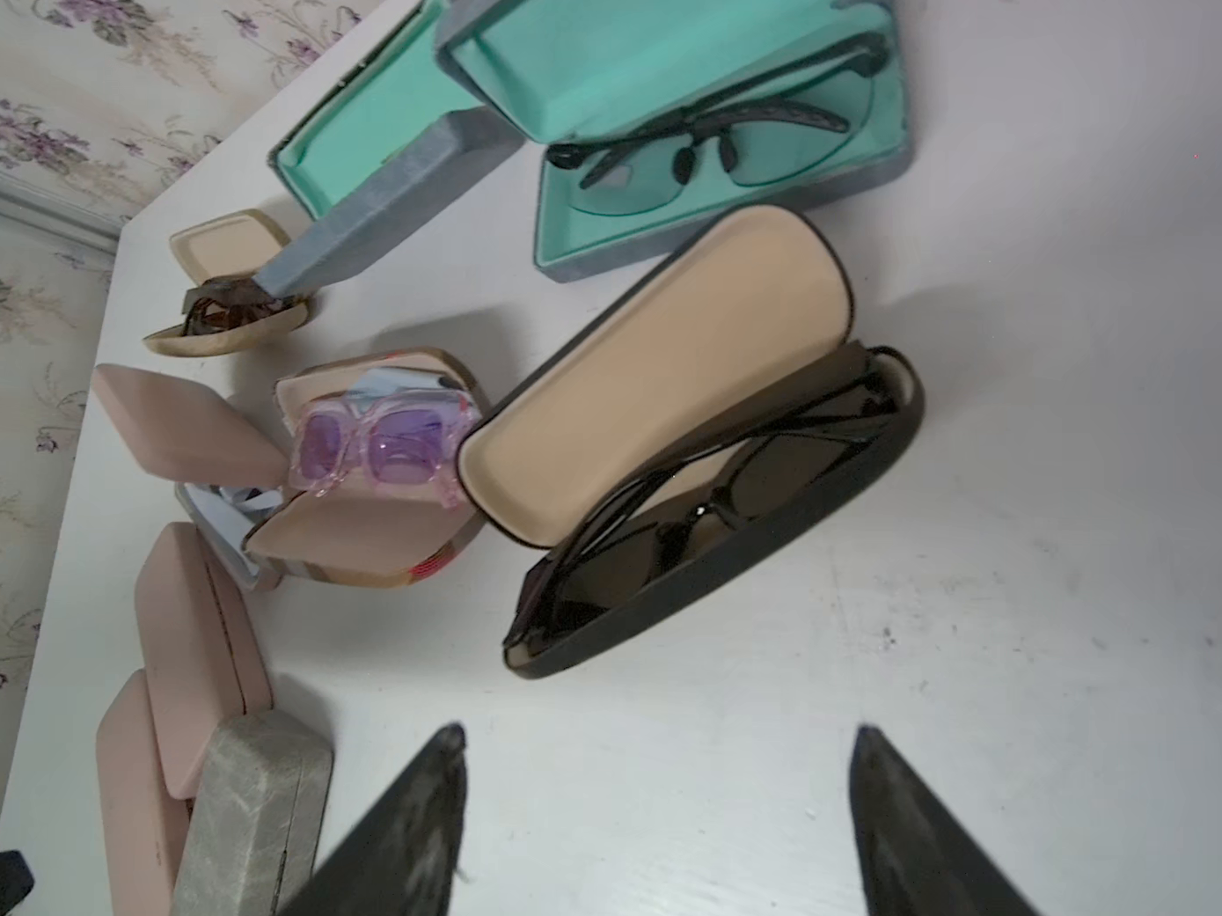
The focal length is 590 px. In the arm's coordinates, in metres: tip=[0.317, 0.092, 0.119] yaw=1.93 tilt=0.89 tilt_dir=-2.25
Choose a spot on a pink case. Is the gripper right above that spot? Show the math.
Pink case: pixel (143, 819)
Going straight down, the gripper lands at: (834, 681)
Gap right in the image ≈ -0.398 m
Gap up in the image ≈ -0.095 m
Image right, in the arm's axes = (cos(yaw), sin(yaw)) = (cos(1.93), sin(1.93)) = (-0.352, 0.936)
Image up, in the arm's axes = (-sin(yaw), cos(yaw)) = (-0.936, -0.352)
Move = gap right × image right + gap up × image up = -0.398 × (-0.352, 0.936) + (-0.095) × (-0.936, -0.352) = (0.229, -0.339) m
New position = tip + move = (0.317, 0.092) + (0.229, -0.339) = (0.546, -0.247) m
Length of the move = √(0.229² + (-0.339)²) = 0.409 m
Lined up (within 0.02 m)? 0.409 ≥ 0.02, so no
